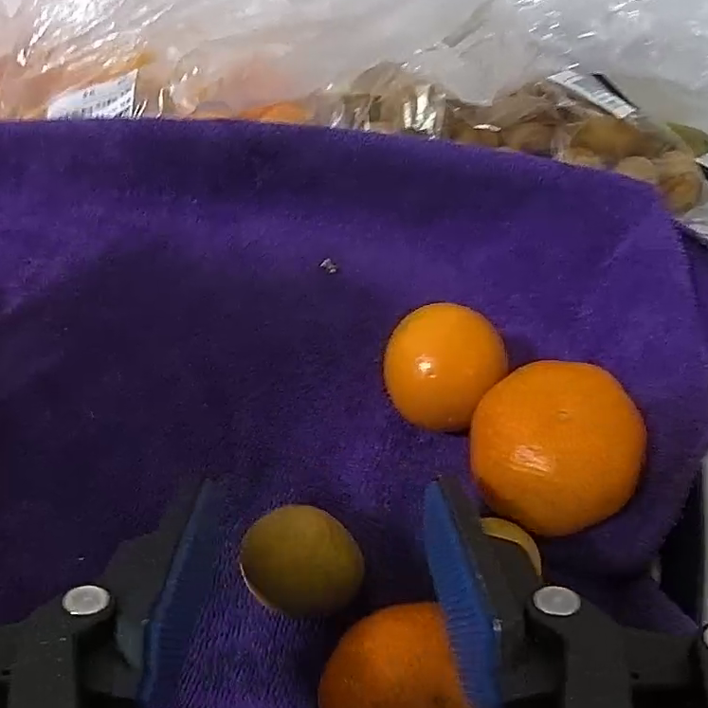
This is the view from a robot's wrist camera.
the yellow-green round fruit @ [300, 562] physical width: 3 cm.
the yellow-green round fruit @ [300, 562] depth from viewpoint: 12 cm.
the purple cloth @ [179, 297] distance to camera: 20 cm.
